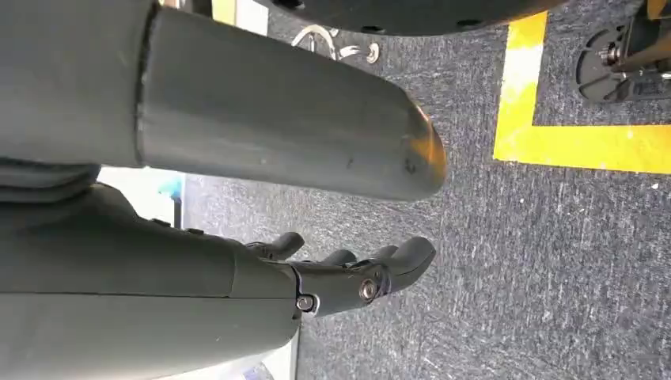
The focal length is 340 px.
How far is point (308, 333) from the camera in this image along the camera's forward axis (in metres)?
1.26

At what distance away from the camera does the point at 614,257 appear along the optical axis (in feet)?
1.67

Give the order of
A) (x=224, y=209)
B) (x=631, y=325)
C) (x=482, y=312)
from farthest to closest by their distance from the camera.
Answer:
(x=224, y=209)
(x=482, y=312)
(x=631, y=325)

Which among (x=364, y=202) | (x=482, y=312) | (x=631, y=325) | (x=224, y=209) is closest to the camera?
(x=631, y=325)

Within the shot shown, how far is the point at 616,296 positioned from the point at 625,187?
6.47 inches

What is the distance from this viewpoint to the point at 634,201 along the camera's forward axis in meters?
0.49

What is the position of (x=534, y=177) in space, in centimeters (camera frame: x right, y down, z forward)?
(35.3, -2.6, 60.5)

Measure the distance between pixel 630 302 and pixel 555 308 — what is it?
0.11 metres

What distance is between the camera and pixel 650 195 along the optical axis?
0.47 metres

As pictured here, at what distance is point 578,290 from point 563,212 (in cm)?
12.7

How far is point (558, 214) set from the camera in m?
0.57

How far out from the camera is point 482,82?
0.69 m

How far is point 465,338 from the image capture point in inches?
28.70

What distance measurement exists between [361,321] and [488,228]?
0.51 meters

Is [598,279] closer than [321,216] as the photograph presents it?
Yes

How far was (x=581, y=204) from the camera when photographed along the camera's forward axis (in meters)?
0.55

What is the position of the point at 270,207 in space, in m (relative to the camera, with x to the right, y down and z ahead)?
(-0.284, 0.063, 1.480)

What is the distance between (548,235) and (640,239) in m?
0.12

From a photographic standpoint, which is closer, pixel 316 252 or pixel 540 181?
pixel 540 181

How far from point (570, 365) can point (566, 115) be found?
41.5 cm

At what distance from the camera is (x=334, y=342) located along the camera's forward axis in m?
1.12

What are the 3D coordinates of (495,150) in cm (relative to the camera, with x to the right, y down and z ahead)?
(31.1, -8.3, 66.4)

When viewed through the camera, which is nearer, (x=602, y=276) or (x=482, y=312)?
(x=602, y=276)
